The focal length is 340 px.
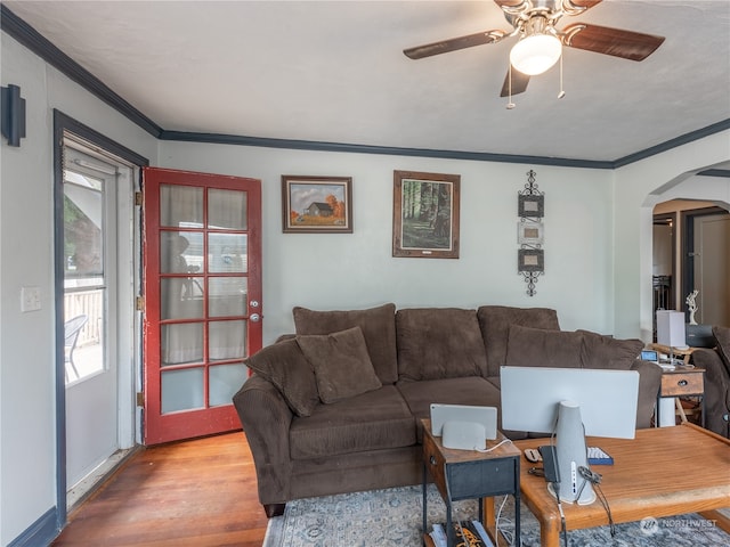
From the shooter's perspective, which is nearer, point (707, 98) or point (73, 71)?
point (73, 71)

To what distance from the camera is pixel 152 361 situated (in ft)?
8.20

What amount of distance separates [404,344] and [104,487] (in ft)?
6.90

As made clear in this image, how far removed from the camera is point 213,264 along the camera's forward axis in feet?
8.87

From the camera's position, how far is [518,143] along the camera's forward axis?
3.00m

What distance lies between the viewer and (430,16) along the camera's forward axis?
1489 millimetres

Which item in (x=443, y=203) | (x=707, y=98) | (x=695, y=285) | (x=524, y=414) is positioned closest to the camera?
(x=524, y=414)

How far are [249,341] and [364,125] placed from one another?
1.95m

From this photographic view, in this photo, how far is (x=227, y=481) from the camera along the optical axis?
2107mm

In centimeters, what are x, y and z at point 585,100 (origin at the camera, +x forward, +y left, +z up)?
(225, -146, 115)

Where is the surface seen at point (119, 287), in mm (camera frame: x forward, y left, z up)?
(2479, 1795, -104)

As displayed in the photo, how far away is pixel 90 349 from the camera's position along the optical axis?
228 centimetres

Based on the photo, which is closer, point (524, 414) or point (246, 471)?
point (524, 414)

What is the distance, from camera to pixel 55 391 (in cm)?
173

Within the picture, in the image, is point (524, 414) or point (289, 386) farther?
point (289, 386)

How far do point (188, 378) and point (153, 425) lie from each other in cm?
38

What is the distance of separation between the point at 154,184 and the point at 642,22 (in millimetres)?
2993

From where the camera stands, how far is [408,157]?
10.4 feet

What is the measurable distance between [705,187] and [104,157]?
221 inches

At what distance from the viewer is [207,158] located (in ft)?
9.42

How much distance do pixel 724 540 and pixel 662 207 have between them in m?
4.69

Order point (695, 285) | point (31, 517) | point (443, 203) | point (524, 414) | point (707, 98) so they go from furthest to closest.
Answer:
point (695, 285) > point (443, 203) > point (707, 98) > point (31, 517) > point (524, 414)

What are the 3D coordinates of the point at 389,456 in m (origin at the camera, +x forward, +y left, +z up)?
(1.90, -0.14, -1.03)
